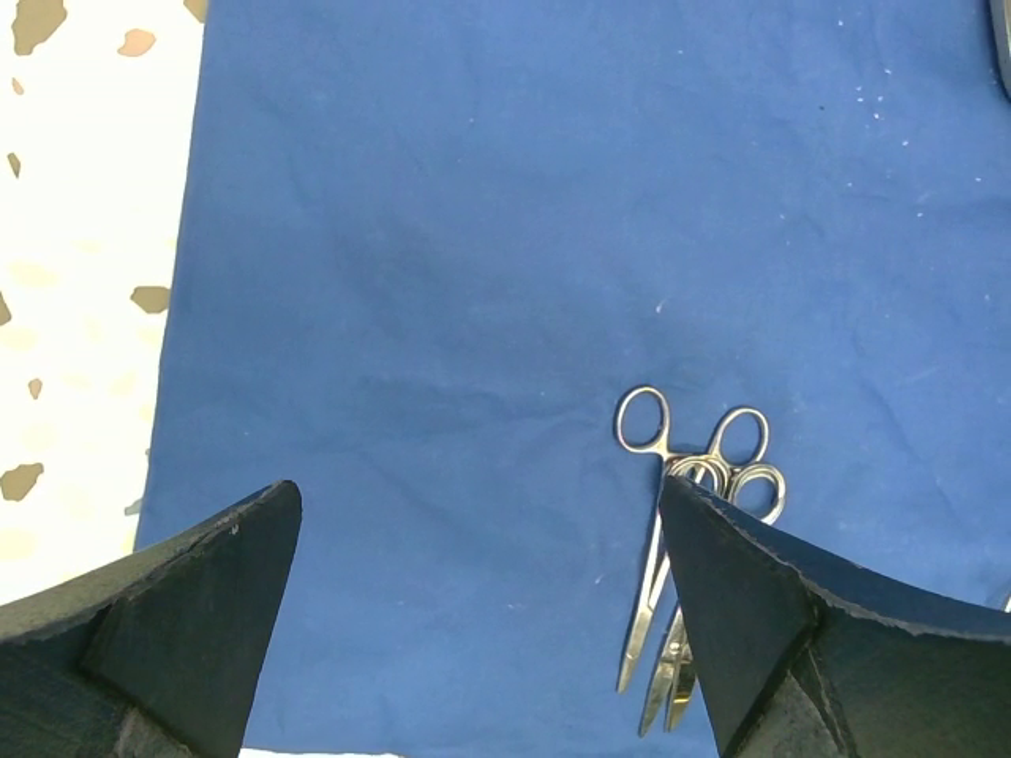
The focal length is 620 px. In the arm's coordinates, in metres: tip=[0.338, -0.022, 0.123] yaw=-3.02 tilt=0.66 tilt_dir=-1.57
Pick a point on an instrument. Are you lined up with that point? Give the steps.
Instrument: pixel (711, 469)
Spot straight below the gripper: (467, 397)
Offset right in the picture: about 0.105 m
Offset up in the picture: about -0.033 m
Picture right, in the arm's axes = (cos(yaw), sin(yaw)) = (cos(-3.02), sin(-3.02)) = (-0.993, -0.121)
Picture up, in the arm's axes = (-sin(yaw), cos(yaw)) = (0.121, -0.993)
Move = offset right * picture right + offset up * picture up = 0.105 * (-0.993, -0.121) + (-0.033) * (0.121, -0.993) = (-0.108, 0.020) m
New position = tip + move = (0.338, -0.022) + (-0.108, 0.020) = (0.230, -0.002) m
Distance to move = sqrt((-0.108)^2 + 0.020^2) = 0.110 m
Lined up (within 0.02 m)? 0.110 >= 0.02, so no
